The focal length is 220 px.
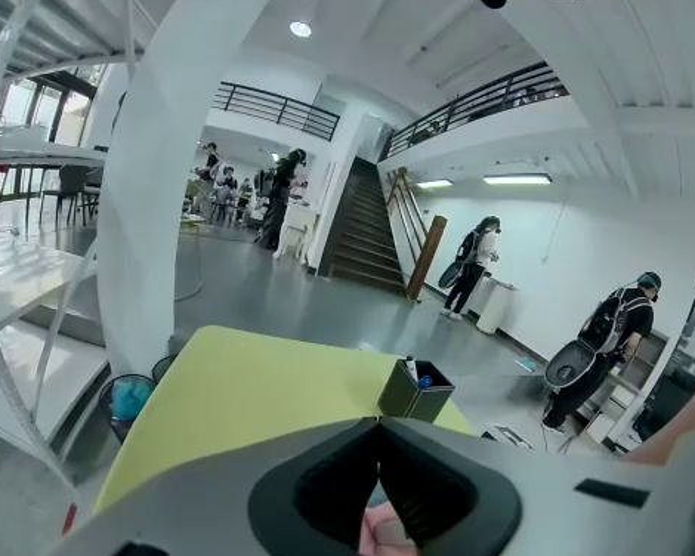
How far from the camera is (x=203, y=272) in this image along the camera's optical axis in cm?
179.3

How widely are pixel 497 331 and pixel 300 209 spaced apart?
3.292m

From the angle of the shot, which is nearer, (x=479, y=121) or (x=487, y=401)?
(x=487, y=401)

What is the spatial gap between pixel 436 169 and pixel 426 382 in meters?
4.776

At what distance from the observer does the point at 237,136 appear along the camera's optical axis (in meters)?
5.423

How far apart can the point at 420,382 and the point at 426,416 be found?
0.084 meters

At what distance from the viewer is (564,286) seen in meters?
2.081

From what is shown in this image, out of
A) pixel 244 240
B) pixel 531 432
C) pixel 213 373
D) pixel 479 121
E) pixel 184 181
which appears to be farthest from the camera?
pixel 244 240

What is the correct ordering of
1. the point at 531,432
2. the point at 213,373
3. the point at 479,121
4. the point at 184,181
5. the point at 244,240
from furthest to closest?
the point at 244,240 > the point at 479,121 > the point at 531,432 > the point at 184,181 > the point at 213,373

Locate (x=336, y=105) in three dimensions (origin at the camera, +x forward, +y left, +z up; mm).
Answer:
(5638, 410, 4837)

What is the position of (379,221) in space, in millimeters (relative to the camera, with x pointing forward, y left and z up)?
(4194, -585, 1085)

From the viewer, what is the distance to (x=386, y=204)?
4695 mm

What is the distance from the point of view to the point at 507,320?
8.980ft

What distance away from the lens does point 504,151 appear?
2.430 m

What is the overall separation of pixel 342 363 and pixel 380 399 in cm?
14.2

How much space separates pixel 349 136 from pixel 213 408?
306.6cm

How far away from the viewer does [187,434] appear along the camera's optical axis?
0.770ft

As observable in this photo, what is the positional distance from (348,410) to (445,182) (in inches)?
185.81

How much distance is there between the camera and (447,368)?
1.445m

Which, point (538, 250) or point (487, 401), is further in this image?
point (538, 250)

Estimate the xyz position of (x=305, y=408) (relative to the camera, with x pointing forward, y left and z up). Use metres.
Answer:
(0.353, 0.079, -0.227)

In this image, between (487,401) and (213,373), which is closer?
(213,373)

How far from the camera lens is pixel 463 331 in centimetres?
239.3
